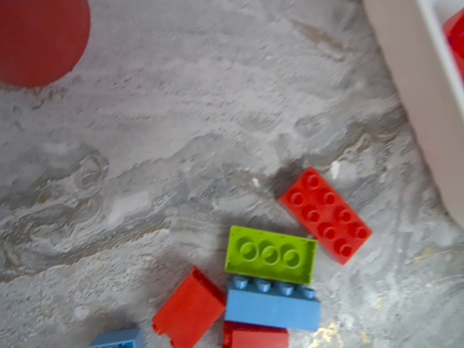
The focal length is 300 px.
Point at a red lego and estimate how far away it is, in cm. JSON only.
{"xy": [194, 306], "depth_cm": 19.7}
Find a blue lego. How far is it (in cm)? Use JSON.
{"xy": [278, 304], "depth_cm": 19.9}
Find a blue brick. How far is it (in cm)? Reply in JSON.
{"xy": [120, 345], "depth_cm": 20.4}
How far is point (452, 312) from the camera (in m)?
0.238
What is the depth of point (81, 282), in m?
0.222
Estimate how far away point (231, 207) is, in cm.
22.7
